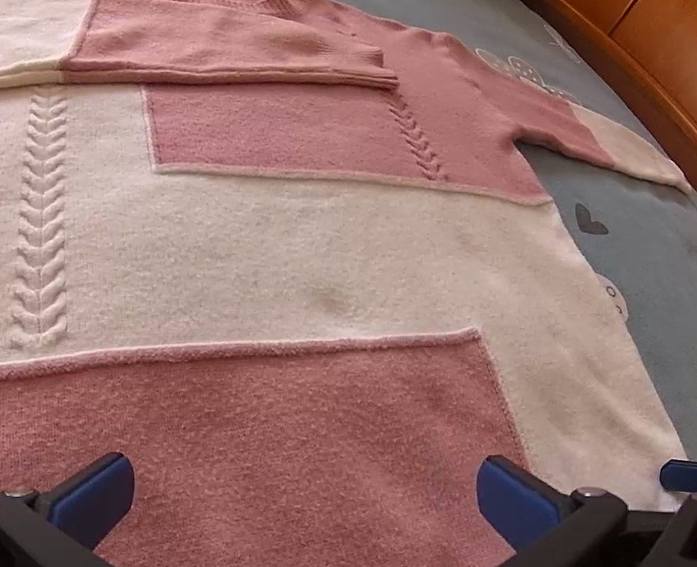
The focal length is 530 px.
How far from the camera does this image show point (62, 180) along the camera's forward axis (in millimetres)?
208

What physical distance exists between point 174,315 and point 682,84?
34.19 inches

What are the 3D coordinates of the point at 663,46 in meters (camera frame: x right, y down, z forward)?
(0.535, -0.409, 0.714)

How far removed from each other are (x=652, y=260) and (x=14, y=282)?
0.48 m

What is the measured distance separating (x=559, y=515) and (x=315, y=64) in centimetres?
32.1

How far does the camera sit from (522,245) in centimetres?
33.2

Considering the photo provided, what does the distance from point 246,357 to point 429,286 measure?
10.8 cm

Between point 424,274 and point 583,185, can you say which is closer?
point 424,274

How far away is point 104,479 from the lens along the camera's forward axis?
0.364 feet

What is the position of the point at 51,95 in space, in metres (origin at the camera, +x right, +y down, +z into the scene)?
(-0.155, -0.105, 0.238)

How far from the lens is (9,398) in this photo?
14.5cm

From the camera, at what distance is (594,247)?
38.2 cm

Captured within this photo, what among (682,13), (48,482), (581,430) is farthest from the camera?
(682,13)

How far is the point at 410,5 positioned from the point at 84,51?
1.433 ft

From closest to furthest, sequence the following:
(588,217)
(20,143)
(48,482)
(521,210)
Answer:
(48,482) → (20,143) → (521,210) → (588,217)

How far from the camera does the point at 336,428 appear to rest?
0.19m

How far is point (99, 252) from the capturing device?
0.19 metres

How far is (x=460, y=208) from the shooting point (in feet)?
1.05

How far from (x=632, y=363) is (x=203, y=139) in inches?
11.38

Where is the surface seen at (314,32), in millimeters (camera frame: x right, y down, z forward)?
(-23, -193, 373)

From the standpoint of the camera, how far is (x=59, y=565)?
6.2cm

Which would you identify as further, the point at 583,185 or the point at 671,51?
the point at 671,51

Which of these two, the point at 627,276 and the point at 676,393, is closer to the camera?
the point at 676,393
